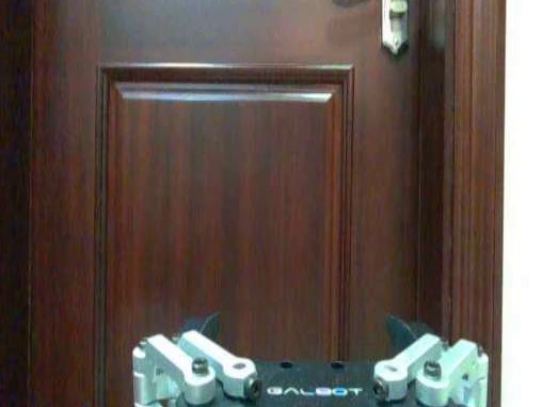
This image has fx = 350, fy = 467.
**Question:** Say the depth of the spot at pixel [327, 304].
(A) 114.2 centimetres
(B) 60.0 centimetres
**Answer:** B

**Question:** The spot at pixel [424, 56] from the spot at pixel [132, 126], distance?
(A) 51.2 centimetres
(B) 244.6 centimetres
(C) 111.9 centimetres
(D) 534.8 centimetres
**Answer:** A

**Question:** depth from camera for the spot at pixel [380, 188]
(A) 36.7 centimetres
(B) 157.8 centimetres
(C) 59.7 centimetres
(D) 97.1 centimetres
**Answer:** C

